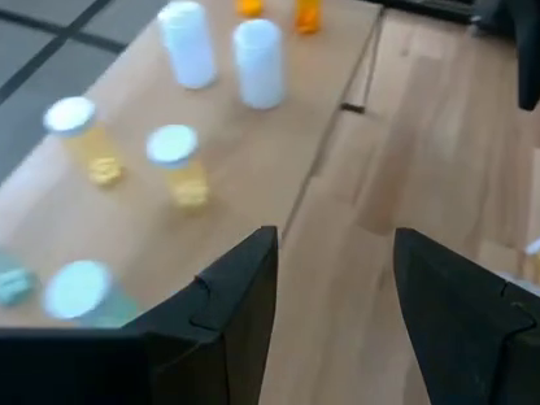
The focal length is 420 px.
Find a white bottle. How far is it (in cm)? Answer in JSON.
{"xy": [182, 17], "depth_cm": 29.9}
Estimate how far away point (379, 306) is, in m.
0.391
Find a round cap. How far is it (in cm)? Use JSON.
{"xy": [78, 287], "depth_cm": 18.4}
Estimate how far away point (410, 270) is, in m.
0.092
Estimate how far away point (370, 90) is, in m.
0.547
